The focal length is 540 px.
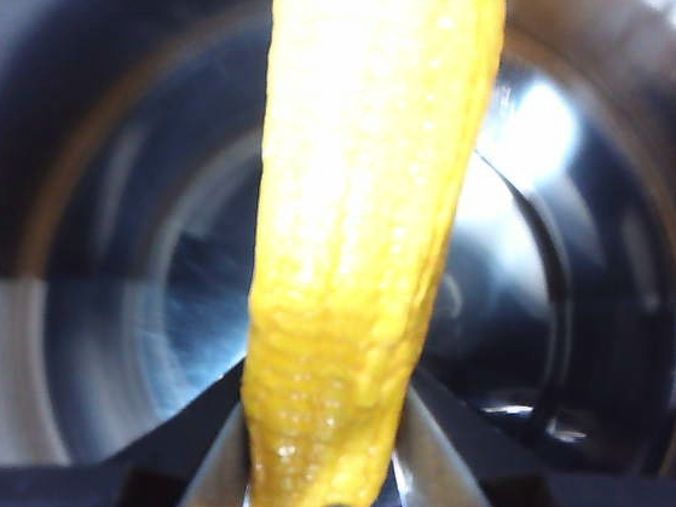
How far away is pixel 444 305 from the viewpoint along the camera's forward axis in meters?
0.18

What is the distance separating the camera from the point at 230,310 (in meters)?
0.19

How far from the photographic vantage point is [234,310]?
0.19 meters

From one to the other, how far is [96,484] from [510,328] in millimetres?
131

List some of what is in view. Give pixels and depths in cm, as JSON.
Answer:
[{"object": "shiny steel bowl", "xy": [116, 288], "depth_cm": 18.2}, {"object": "yellow corn", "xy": [370, 229], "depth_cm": 10.0}]

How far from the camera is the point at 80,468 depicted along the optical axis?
7.6 cm

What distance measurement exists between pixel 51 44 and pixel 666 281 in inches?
6.70

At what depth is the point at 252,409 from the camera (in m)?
0.12

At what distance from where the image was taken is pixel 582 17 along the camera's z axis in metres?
0.13

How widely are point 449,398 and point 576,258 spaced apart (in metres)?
0.06

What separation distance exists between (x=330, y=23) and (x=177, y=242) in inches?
4.54

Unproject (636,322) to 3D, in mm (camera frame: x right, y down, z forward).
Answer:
(79, 18, 147)

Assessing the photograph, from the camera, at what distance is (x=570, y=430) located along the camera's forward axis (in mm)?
160

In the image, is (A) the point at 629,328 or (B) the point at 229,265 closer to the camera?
(A) the point at 629,328

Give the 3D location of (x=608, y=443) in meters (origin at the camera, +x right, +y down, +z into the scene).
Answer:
(0.074, 0.052, 0.151)

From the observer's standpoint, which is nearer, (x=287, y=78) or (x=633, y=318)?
(x=287, y=78)

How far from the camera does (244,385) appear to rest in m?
0.12

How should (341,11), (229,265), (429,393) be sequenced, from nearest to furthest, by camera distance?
(341,11) < (429,393) < (229,265)
